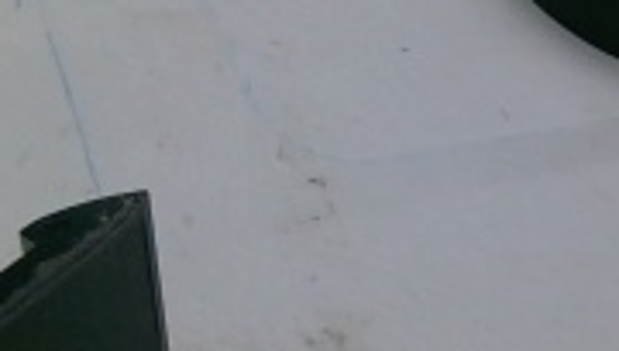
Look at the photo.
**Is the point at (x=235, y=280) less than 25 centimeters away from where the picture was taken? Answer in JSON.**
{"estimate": true}

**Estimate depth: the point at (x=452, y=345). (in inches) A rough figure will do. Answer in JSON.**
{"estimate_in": 8}

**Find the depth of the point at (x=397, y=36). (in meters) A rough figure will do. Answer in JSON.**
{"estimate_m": 0.29}

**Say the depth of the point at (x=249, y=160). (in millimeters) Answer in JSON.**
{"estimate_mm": 234}

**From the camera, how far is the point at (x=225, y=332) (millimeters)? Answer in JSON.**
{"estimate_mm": 193}

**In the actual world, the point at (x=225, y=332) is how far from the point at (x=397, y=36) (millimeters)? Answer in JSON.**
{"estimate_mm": 147}

